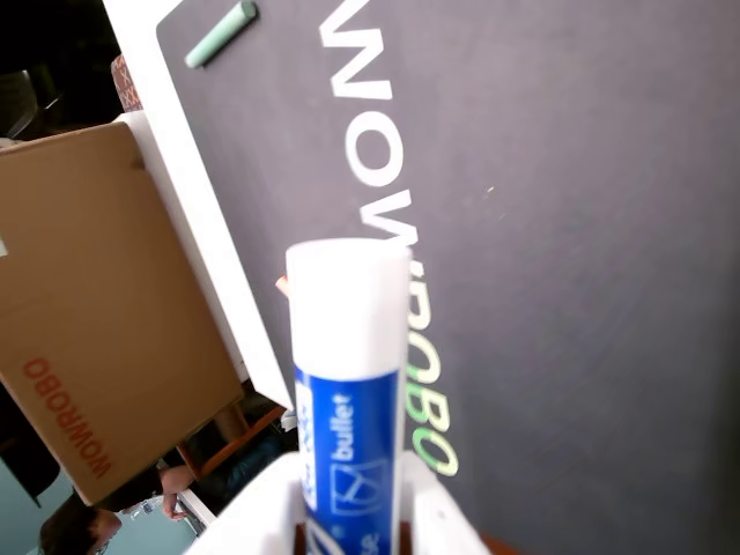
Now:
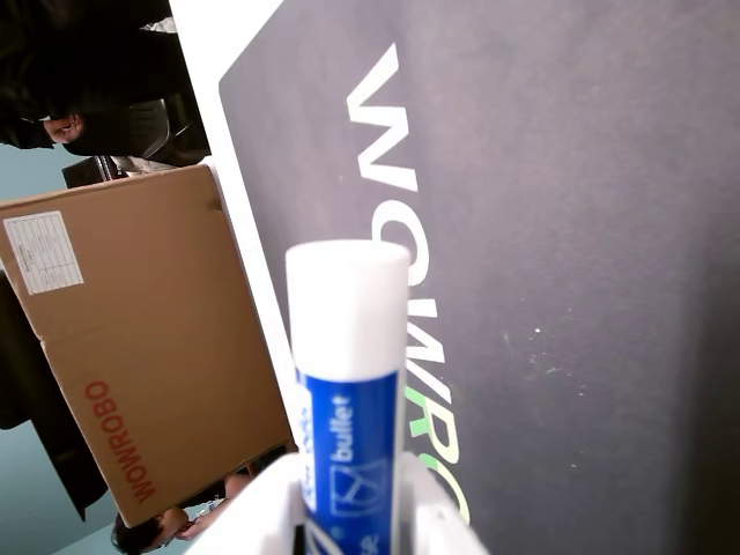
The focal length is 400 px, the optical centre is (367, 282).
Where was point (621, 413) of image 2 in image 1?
[553, 230]
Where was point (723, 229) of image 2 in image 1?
[607, 84]
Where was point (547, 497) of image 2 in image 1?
[504, 319]
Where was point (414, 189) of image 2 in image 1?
[389, 97]
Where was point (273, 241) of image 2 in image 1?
[228, 181]
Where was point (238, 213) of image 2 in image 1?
[180, 162]
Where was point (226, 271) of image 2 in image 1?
[158, 233]
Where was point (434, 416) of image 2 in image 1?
[409, 294]
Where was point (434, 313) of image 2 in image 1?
[408, 203]
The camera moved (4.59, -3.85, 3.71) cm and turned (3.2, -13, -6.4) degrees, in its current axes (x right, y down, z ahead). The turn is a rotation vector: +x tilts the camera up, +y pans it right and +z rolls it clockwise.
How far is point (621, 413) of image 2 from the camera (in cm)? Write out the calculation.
Same point in image 1: (553, 230)
Lens distortion: small
Corrected for the turn = (553, 230) rotated by (-3.2, 13, 6.4) degrees = (682, 276)
Shift in y = 276 − 413 = -137 px
Pixels from centre = 276 − 282 = -6 px
Depth = (focal length × move down − pixels from centre × move ahead) ÷ shift = (400 × (-3.85) − (-6) × 3.71) ÷ (-137) = (-1540 − (-22.26)) ÷ (-137) = -1517.74 ÷ (-137) = 11.1 cm
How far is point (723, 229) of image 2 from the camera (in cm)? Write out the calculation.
Same point in image 1: (607, 84)
Lens distortion: small
Corrected for the turn = (607, 84) rotated by (-3.2, 13, 6.4) degrees = (768, 114)
Shift in y = 114 − 229 = -115 px
Pixels from centre = 114 − 282 = -168 px
Depth = (focal length × move down − pixels from centre × move ahead) ÷ shift = (400 × (-3.85) − (-168) × 3.71) ÷ (-115) = (-1540 − (-623.28)) ÷ (-115) = -916.72 ÷ (-115) = 8.0 cm
